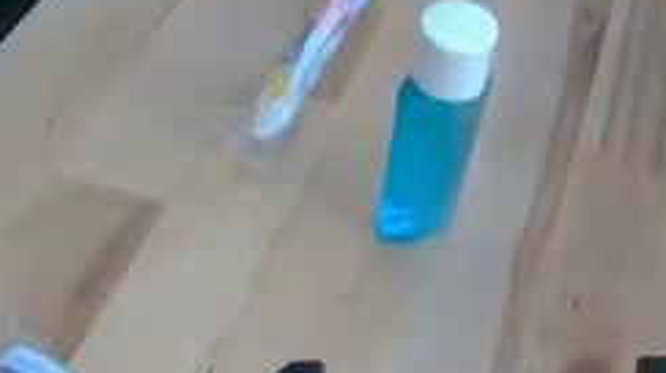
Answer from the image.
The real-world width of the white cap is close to two centimetres.
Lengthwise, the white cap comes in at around three centimetres.
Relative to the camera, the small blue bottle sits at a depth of twenty-six centimetres.
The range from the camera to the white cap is twenty-five centimetres.
